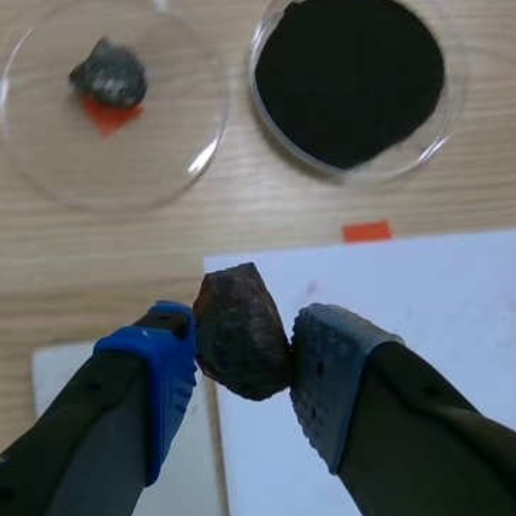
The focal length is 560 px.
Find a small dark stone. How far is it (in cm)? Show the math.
Position in the image: (109, 75)
Edges: (84, 61), (145, 91)
Size in the image = sqrt((145 - 84)^2 + (91 - 61)^2) = 68 px
True size ≈ 2.5 cm
Distance = focal length * true size / size in the image = 560 * 2.5 / 68 = 20.6 cm
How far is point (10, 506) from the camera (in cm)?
7.4
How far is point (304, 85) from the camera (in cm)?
22.9
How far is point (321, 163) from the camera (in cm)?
22.7
